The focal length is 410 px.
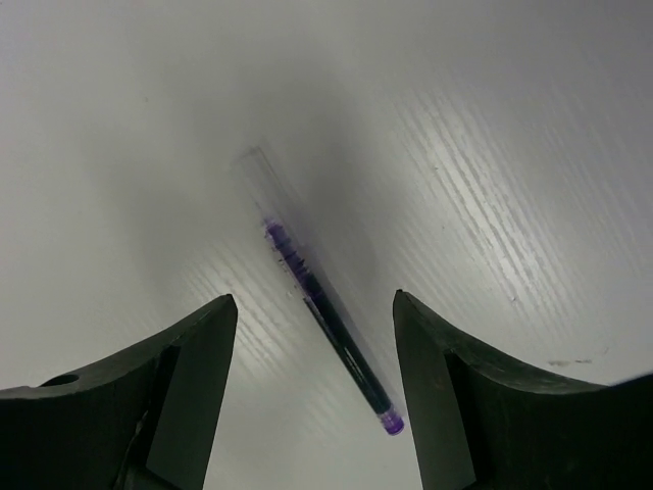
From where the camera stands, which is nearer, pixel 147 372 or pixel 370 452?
pixel 147 372

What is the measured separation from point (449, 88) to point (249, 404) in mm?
165

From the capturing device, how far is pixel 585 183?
153mm

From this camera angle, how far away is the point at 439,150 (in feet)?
0.509

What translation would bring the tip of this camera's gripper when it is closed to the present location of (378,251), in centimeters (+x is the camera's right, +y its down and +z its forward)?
(2.6, -1.8, 1.9)

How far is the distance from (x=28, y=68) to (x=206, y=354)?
14.7 centimetres

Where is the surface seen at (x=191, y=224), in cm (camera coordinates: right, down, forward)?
(-5.9, -1.0, 17.4)

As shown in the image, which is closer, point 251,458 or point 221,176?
point 221,176

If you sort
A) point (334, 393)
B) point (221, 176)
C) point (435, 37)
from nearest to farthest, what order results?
1. point (435, 37)
2. point (221, 176)
3. point (334, 393)

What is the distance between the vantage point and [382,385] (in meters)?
0.184

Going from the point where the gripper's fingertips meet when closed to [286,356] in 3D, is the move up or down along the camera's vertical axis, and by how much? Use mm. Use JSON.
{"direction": "down", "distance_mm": 31}

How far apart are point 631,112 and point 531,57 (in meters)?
0.042

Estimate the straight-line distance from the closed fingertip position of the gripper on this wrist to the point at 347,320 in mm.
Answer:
33

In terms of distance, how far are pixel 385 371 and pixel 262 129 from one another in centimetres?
11.7

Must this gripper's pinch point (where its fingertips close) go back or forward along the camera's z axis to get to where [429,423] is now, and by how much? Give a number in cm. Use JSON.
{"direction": "back", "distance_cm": 5.3}

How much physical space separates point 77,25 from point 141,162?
0.057m

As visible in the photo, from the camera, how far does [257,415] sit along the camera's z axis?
0.196 m

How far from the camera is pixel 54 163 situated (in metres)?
0.173

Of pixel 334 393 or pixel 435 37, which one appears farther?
pixel 334 393

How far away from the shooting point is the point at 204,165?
6.55 inches

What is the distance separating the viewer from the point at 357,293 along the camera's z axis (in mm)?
174

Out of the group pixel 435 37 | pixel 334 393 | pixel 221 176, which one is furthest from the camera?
pixel 334 393

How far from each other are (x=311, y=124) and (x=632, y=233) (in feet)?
0.433

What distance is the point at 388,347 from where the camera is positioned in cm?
17.9

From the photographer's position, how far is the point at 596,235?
0.157 metres

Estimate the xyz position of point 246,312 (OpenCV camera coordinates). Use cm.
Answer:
(-3.7, 2.9, 18.2)

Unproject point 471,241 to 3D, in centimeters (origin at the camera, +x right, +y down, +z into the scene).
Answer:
(5.8, -0.3, 16.3)
